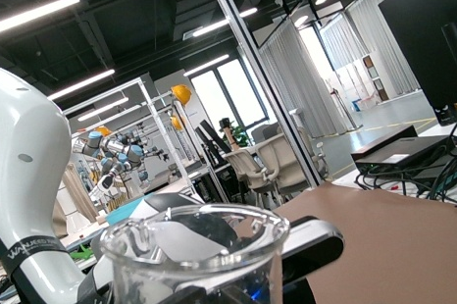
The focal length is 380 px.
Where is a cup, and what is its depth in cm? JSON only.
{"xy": [197, 268], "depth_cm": 9.4}
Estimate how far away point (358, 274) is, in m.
0.66
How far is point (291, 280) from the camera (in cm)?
18.9
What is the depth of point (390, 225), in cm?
77.8
